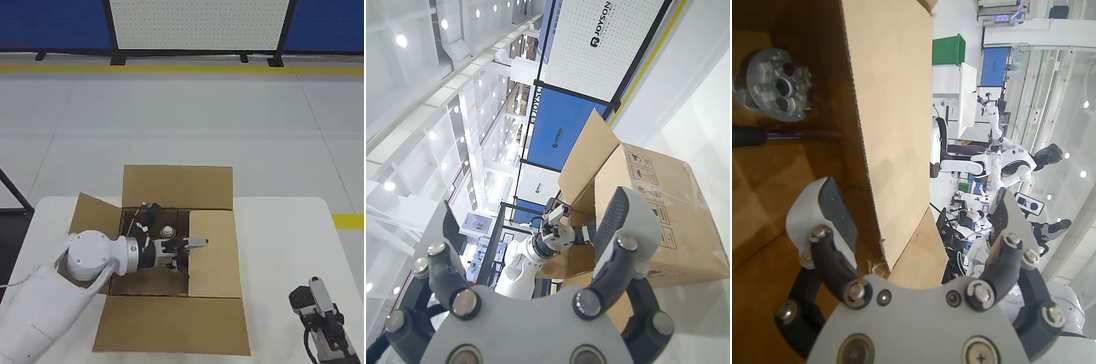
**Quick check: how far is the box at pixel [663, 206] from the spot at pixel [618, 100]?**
8.0 ft

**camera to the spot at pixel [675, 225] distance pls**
Looks like 0.8 ft.

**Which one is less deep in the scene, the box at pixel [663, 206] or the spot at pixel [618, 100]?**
The box at pixel [663, 206], I think.

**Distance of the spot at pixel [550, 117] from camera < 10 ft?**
Yes.

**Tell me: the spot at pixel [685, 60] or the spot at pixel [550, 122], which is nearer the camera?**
It looks like the spot at pixel [685, 60] is nearer.

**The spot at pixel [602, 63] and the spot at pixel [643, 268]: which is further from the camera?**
That would be the spot at pixel [602, 63].

